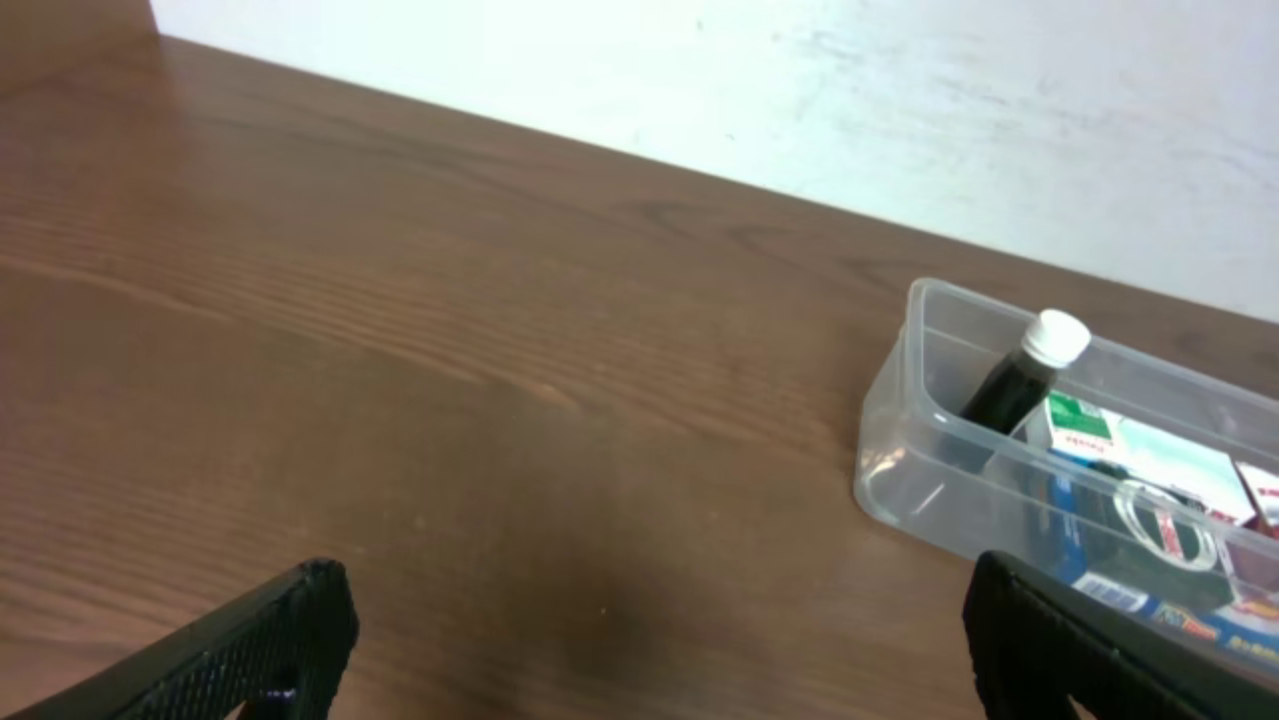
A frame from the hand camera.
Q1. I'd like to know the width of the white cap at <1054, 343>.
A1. 0.030 m.

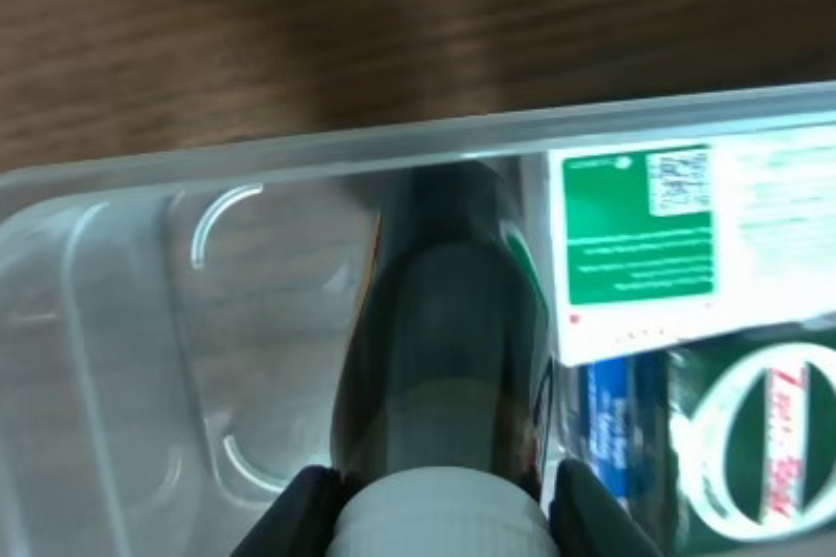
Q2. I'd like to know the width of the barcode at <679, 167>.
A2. 0.013 m.

